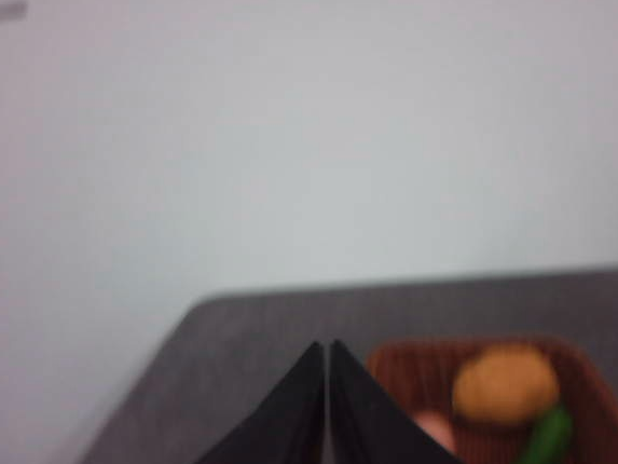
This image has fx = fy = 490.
distance from camera to the green vegetable at x=539, y=447? No need to be exact.

Approximately 36 cm

Let me know the depth of the basket at x=610, y=432. No need to be exact.

Approximately 35 cm

I'm trying to tell which is farther from the camera, the surface at x=482, y=459 or the surface at x=11, y=153.

The surface at x=11, y=153

Tell me how far into the scene the surface at x=269, y=40 sits, measured from the camera. No need to be exact.

Approximately 68 cm

Any idea how far the green vegetable at x=539, y=447 is from the basket at x=610, y=432? No need to be exact.

Approximately 5 cm

Compute the norm of the vector from the surface at x=11, y=153 to the surface at x=589, y=53. No need to be exact.

Approximately 84 cm

depth from camera for the surface at x=508, y=119
No need to be exact.

Approximately 69 cm

